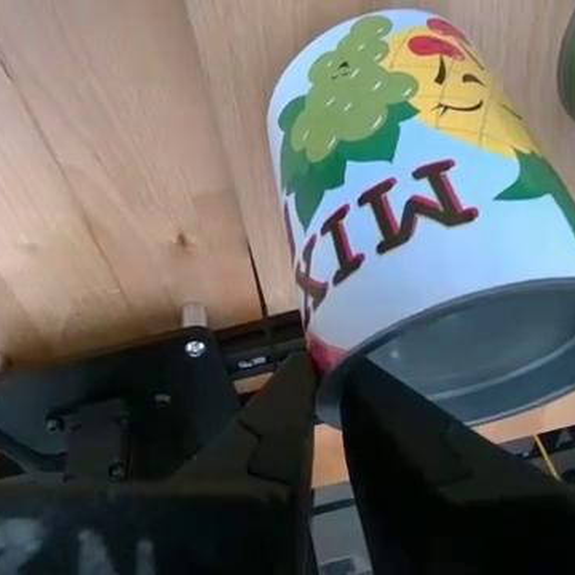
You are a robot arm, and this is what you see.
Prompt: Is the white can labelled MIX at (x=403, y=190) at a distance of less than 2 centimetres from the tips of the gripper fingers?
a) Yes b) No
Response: b)

